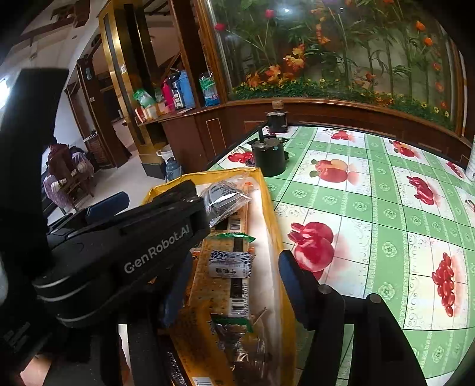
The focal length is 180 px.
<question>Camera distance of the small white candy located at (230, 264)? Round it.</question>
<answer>That's 14 cm.</answer>
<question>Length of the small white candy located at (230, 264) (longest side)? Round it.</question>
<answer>Approximately 3 cm.</answer>
